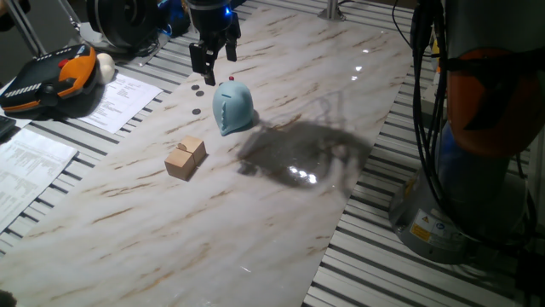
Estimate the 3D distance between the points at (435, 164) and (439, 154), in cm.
1.8
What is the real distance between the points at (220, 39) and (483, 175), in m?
0.527
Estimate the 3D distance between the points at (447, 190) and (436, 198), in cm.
2.8
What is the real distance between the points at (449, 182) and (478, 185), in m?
0.044
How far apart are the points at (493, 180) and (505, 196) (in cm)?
3.9
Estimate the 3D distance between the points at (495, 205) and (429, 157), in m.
0.129
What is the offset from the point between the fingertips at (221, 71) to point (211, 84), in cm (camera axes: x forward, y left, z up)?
-3.2, 1.7, -3.5
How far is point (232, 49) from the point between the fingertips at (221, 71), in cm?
5.1
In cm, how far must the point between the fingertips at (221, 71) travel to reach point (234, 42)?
6.6
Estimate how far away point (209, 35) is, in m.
0.738
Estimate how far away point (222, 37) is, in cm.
77.8
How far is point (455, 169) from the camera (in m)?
0.660
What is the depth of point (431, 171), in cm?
68.6
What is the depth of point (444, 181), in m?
0.665
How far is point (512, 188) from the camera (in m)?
0.655
